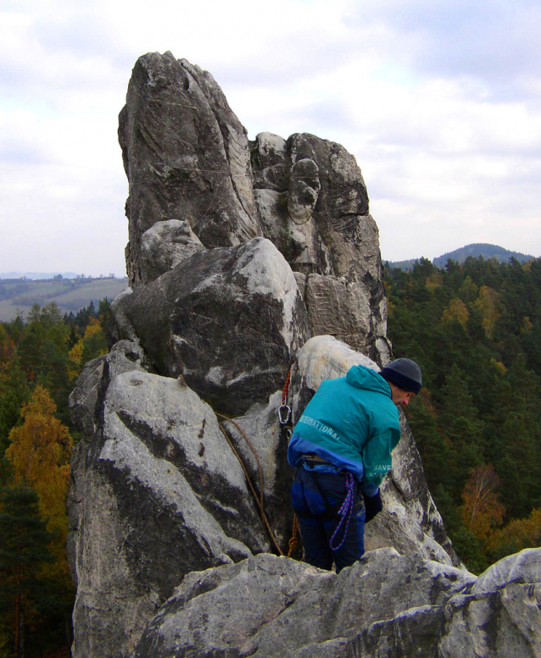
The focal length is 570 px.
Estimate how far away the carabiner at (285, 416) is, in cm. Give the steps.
Opposite edges: (284, 404), (284, 426)
Real size ≈ 27.3 cm
Apparent size = 426 − 404 = 22 px
Depth = focal length × real size ÷ apparent size = 570 × 27.3 ÷ 22 = 707.3 cm
